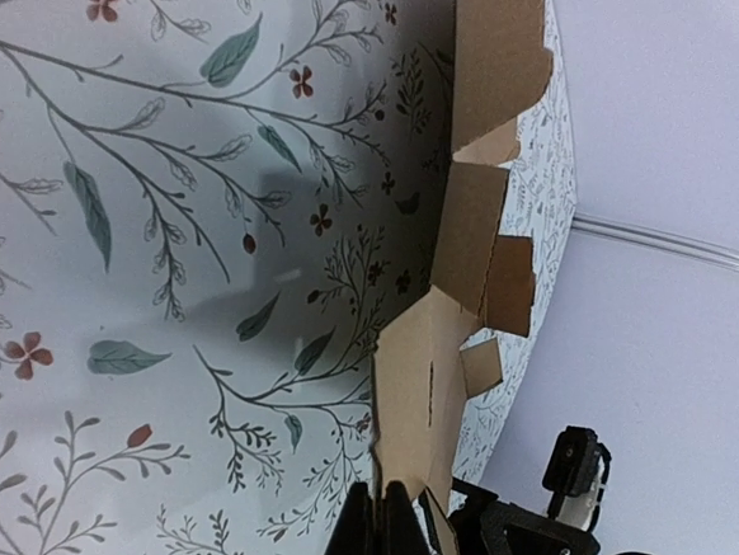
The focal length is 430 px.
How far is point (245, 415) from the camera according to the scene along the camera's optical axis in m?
0.182

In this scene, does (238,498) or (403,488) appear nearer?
(403,488)

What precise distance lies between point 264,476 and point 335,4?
22.8cm

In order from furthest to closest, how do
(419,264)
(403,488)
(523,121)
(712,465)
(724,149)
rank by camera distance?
(712,465), (724,149), (523,121), (419,264), (403,488)

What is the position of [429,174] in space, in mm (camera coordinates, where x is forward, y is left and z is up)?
(269, -38, 65)

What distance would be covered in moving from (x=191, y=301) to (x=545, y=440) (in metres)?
0.742

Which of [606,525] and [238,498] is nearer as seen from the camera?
[238,498]

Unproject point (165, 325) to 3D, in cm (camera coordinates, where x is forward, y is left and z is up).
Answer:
(13.9, 7.1, -1.7)

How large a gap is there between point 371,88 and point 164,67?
0.111 metres

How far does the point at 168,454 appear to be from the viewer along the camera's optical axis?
0.490 feet

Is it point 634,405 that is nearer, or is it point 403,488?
point 403,488

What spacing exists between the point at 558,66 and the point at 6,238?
23.70 inches

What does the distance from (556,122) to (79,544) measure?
0.640m

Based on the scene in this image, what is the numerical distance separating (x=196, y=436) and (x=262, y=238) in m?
0.086

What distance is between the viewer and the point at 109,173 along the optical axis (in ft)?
0.361

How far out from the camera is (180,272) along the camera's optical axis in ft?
0.460

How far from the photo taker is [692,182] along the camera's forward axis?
589mm

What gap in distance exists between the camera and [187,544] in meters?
0.164

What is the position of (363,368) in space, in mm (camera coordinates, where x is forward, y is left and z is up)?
(258, 4, -55)

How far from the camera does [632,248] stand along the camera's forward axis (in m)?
0.794

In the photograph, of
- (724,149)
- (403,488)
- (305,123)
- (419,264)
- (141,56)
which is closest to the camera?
(403,488)

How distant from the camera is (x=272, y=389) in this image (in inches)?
7.61

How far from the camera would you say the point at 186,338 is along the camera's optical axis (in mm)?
148
